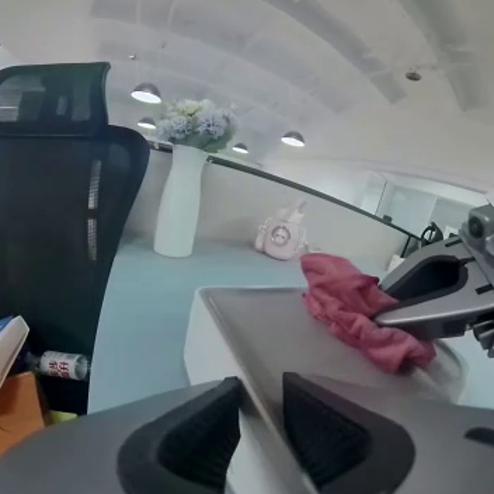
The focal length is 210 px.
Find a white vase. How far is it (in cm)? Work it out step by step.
Position in the image: (177, 214)
Opposite edges: (161, 198), (197, 204)
Apparent size = sqrt((197 - 161)^2 + (204 - 198)^2) = 36 px
True size: about 7.9 cm
Depth = focal length * true size / apparent size = 210 * 7.9 / 36 = 46.1 cm
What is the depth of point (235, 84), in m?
3.529
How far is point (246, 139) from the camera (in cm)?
519.4
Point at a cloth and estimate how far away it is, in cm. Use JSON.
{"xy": [343, 296], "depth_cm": 16.9}
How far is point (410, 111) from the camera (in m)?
2.719
